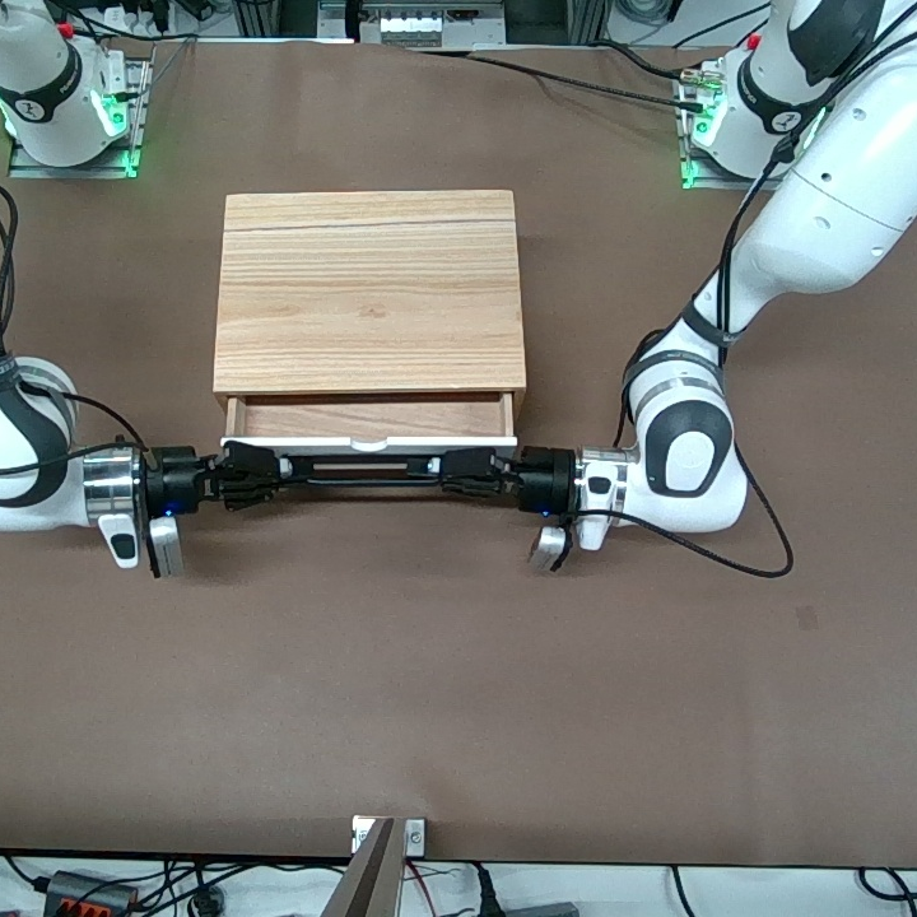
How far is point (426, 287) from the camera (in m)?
0.958
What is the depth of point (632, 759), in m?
0.996
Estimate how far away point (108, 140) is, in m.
1.281
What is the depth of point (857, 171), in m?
0.667
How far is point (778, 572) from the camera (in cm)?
107.7
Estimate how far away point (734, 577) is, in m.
1.065
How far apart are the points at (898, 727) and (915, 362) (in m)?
0.501
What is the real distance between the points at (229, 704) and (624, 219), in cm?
88.1
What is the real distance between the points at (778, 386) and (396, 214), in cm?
58.4
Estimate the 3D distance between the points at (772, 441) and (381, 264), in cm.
58.4
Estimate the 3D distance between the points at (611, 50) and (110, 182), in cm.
82.3
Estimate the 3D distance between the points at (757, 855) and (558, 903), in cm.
23.5
